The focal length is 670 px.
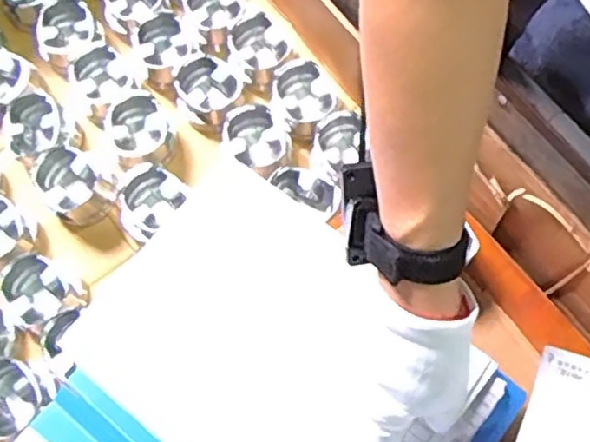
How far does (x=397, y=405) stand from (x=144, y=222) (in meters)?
0.344

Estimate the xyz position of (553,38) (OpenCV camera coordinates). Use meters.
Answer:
(0.177, -0.125, 0.460)

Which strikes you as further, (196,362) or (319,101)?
(319,101)

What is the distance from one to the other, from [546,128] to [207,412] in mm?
387

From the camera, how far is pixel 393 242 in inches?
15.62

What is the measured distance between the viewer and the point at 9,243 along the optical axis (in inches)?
28.08

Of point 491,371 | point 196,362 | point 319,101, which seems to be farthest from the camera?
point 319,101

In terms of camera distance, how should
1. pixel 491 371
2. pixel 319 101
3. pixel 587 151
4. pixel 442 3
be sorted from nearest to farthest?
pixel 442 3 < pixel 587 151 < pixel 491 371 < pixel 319 101

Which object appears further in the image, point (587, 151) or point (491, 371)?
point (491, 371)

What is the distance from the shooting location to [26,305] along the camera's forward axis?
663 millimetres

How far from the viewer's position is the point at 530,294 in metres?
0.631

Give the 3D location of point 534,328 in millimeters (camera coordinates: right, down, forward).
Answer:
(221, 99, 619)

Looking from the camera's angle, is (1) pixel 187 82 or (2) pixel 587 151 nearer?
(2) pixel 587 151

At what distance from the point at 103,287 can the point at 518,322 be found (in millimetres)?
410

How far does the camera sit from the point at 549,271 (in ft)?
2.024

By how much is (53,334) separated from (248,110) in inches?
11.76

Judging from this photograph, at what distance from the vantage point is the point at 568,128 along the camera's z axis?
0.497 meters

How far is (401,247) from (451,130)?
7.7 centimetres

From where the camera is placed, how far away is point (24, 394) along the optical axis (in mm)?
631

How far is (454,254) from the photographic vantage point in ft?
1.300

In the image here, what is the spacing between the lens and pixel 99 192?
0.687 m

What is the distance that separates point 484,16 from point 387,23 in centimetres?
4.9

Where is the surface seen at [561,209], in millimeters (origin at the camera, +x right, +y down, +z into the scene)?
(216, -9, 543)
